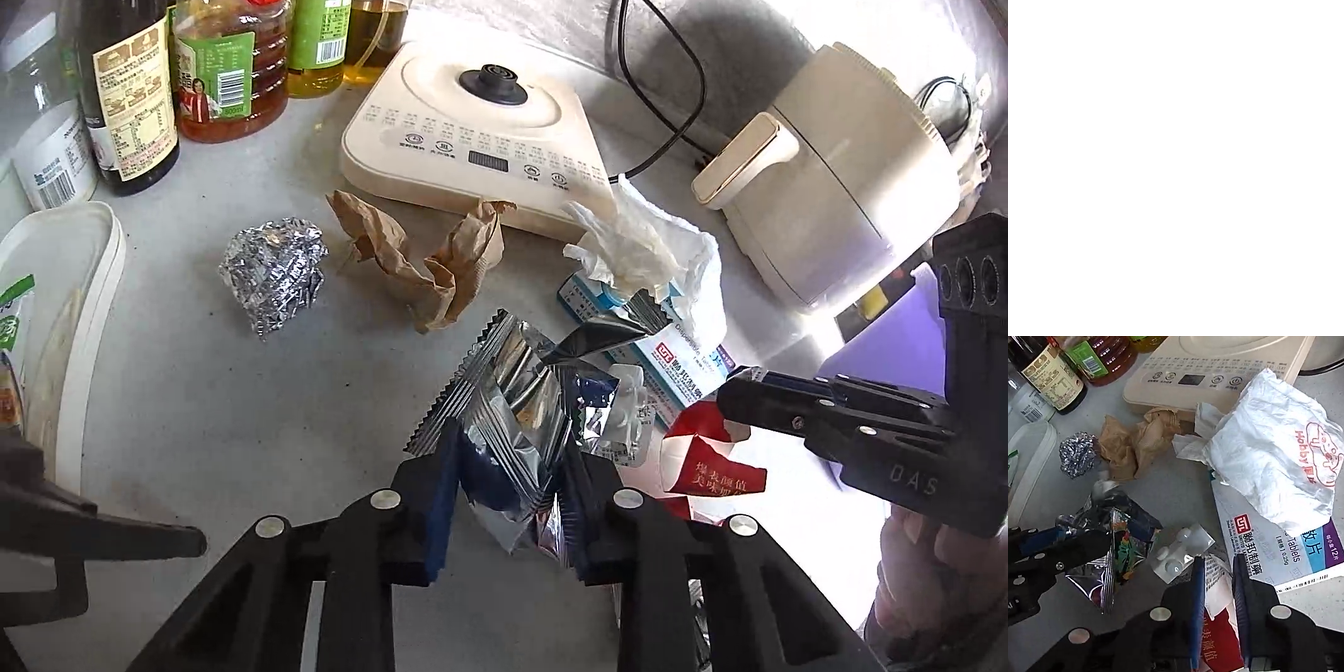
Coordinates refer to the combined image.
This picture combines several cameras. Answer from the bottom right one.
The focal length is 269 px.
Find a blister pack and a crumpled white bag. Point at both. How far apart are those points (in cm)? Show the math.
Blister pack: at (1180, 548), depth: about 16.1 cm
Crumpled white bag: at (1277, 452), depth: about 13.5 cm
Gap across the image: about 7.7 cm
Depth gap = 16.1 - 13.5 = 2.6 cm
Straight-line distance = sqrt(gap across the image^2 + depth gap^2) = sqrt(7.7^2 + 2.6^2) = 8.1 cm
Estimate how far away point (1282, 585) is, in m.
0.14
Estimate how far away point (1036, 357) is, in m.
0.25
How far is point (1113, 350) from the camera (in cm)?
29.8
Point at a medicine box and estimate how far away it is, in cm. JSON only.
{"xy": [1286, 548], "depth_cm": 14.2}
